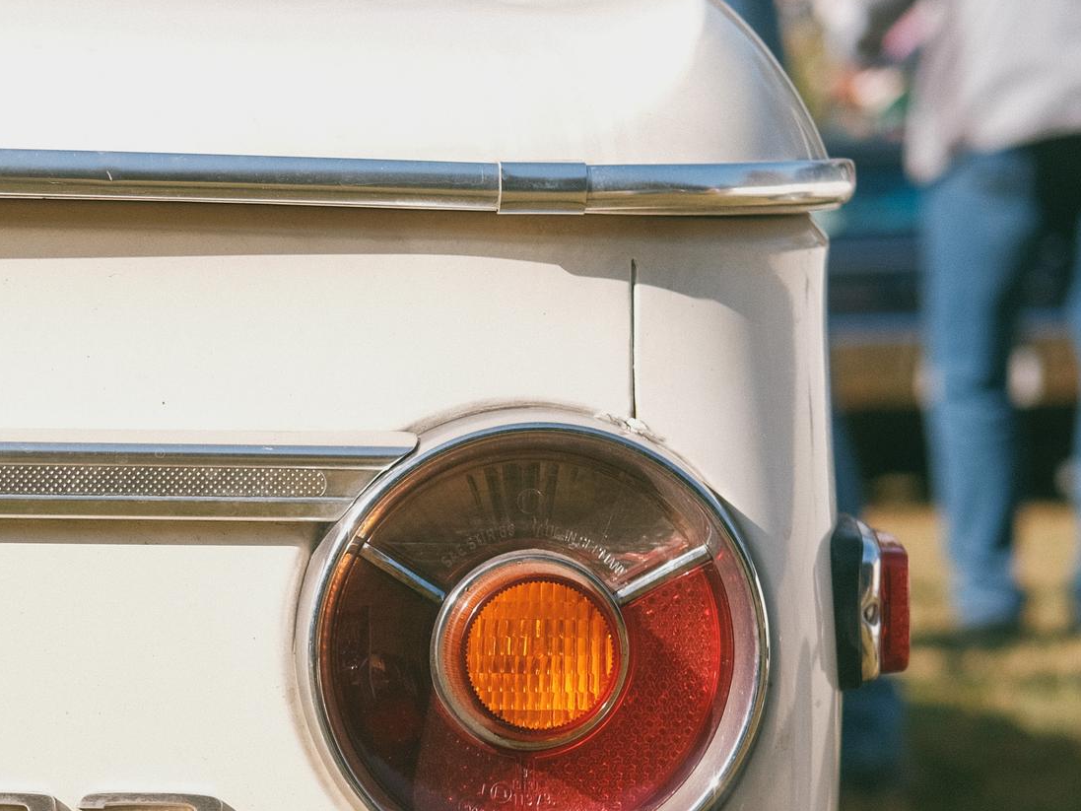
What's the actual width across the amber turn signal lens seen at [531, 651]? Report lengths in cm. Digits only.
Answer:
6.5
